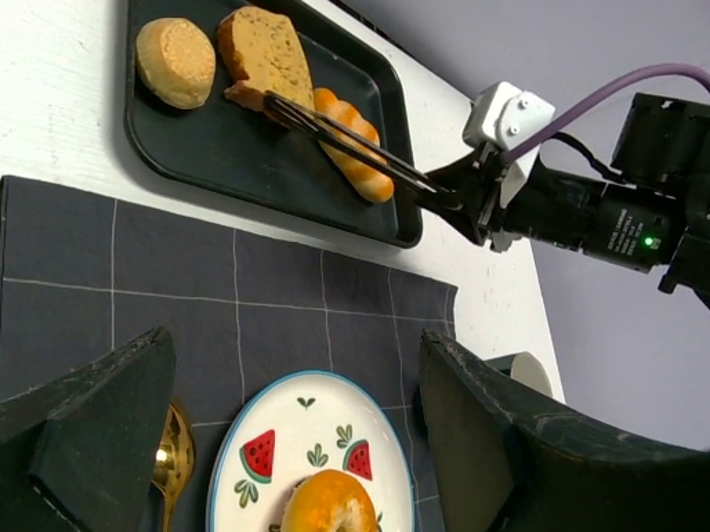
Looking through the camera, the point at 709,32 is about 76.5 centimetres away.
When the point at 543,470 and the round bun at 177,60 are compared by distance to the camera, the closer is the point at 543,470.
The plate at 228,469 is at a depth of 34.9 centimetres.
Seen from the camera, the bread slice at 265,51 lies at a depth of 48.4 centimetres.
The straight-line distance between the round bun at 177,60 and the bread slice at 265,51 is 12.0 centimetres.
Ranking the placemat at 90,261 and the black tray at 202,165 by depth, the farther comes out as the black tray.
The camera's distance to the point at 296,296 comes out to 45.7 centimetres.
